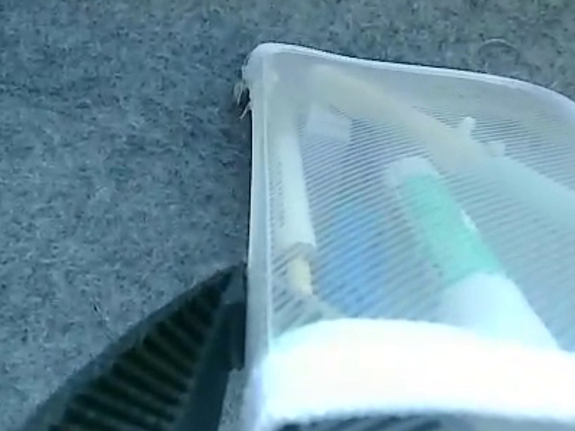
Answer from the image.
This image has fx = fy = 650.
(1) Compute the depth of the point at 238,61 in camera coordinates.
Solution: Somewhere near 27.5 cm.
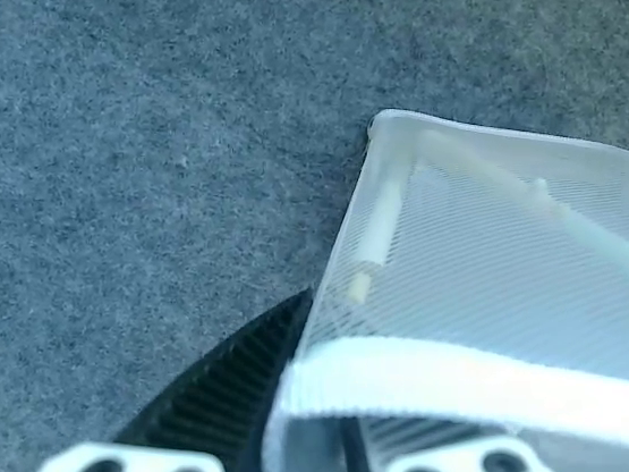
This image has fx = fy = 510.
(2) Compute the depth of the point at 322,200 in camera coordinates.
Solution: Somewhere near 25.9 cm.
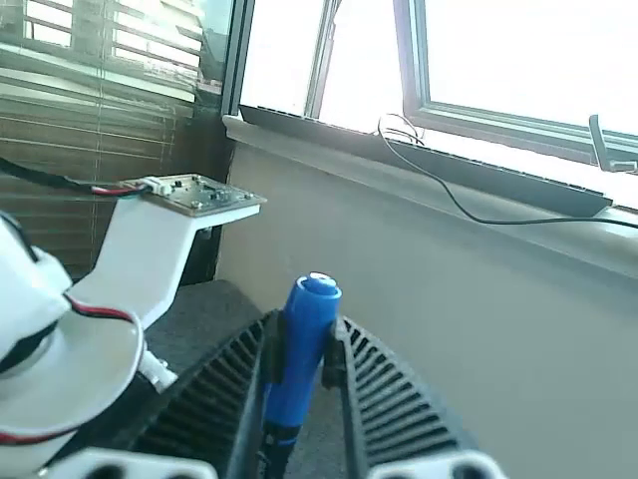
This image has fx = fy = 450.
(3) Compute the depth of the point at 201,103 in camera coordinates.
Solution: Somewhere near 64.1 cm.
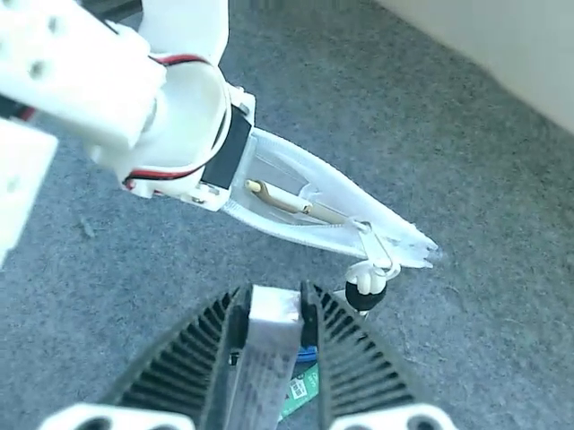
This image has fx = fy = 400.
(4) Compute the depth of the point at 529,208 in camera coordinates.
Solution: Somewhere near 39.0 cm.
